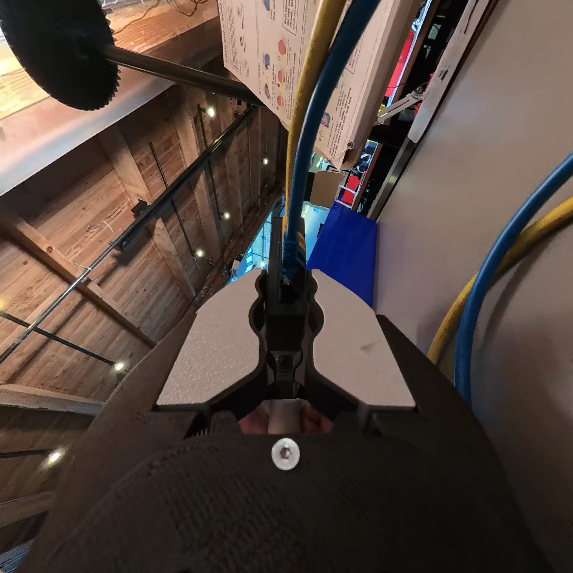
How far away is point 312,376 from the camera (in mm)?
74

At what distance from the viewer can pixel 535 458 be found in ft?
0.253

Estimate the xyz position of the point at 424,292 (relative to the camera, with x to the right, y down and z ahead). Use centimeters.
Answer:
(11.0, 0.5, 19.1)

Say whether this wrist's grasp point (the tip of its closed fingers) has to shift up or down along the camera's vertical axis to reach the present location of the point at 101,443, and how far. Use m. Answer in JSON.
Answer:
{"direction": "down", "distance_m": 0.044}

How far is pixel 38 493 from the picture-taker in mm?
3402

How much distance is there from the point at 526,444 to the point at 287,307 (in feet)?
0.344

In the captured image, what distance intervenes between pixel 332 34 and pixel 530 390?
0.442ft

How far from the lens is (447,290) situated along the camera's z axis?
161 mm

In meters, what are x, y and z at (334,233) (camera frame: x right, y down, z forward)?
(0.086, -0.095, 0.429)

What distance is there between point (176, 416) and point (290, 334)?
9.1cm

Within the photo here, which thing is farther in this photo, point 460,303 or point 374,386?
point 460,303

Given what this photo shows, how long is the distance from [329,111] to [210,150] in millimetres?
4074

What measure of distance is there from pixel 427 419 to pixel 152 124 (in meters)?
4.181

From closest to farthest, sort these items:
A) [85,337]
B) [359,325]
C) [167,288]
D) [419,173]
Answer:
[359,325]
[419,173]
[85,337]
[167,288]

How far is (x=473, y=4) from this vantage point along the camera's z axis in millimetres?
341

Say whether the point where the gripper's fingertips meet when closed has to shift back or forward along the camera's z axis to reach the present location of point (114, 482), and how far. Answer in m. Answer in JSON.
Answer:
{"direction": "back", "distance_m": 0.096}

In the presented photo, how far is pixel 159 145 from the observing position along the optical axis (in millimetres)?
3374

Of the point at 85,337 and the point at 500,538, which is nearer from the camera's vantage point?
the point at 500,538

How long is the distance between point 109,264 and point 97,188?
100.4 cm

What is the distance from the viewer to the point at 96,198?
9.120ft

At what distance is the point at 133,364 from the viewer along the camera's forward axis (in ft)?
14.838

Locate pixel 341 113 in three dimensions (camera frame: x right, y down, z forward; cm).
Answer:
(9.3, -29.2, 40.6)

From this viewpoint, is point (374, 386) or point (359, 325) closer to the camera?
point (374, 386)

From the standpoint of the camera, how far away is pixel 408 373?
71 millimetres

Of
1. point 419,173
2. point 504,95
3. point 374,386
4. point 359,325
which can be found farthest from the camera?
point 419,173

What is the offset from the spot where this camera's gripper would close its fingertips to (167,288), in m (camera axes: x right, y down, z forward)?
(-2.354, 0.052, 4.615)

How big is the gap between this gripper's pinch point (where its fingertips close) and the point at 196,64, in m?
3.631
